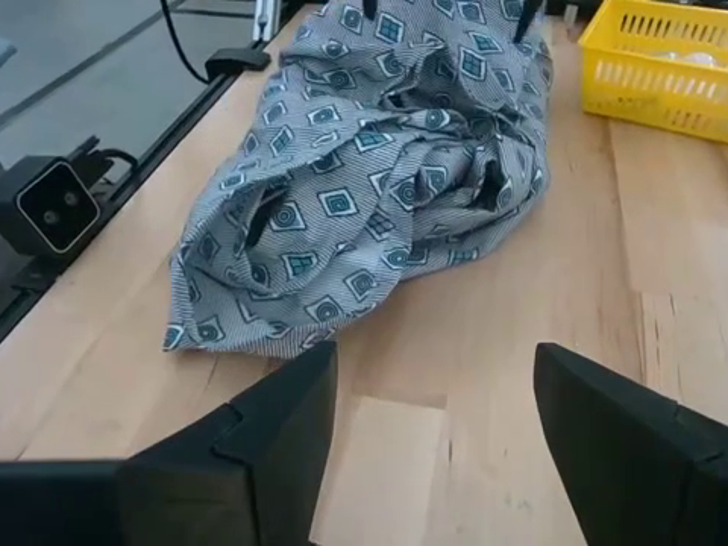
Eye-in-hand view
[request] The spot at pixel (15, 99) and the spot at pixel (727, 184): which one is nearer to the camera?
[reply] The spot at pixel (727, 184)
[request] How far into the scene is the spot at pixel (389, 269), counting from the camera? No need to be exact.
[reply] About 23 cm
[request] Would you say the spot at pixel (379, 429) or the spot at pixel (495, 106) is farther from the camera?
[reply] The spot at pixel (495, 106)
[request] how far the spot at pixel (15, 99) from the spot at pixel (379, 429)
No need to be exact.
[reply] About 255 cm
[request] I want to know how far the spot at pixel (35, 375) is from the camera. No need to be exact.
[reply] About 26 cm
